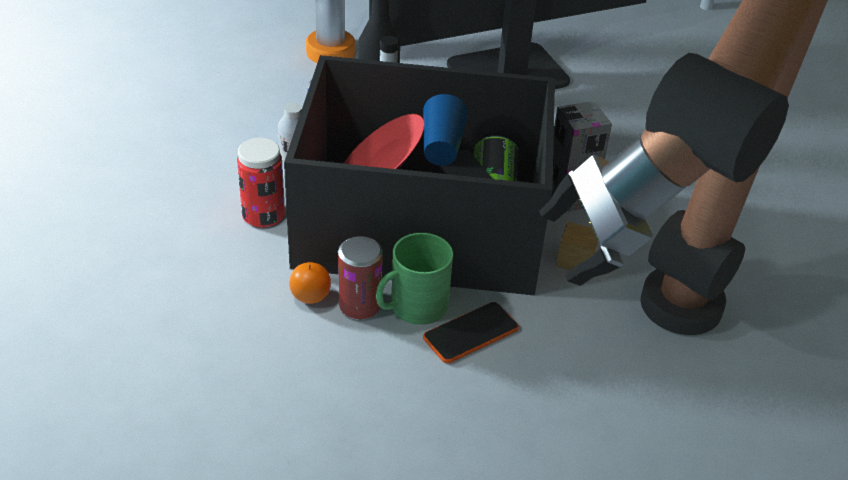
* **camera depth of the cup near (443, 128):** 5.5 feet.
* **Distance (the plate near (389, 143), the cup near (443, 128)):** 0.5 feet.
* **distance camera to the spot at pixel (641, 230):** 3.8 feet.
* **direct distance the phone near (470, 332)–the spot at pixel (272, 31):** 3.1 feet.
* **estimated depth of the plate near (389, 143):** 5.9 feet.
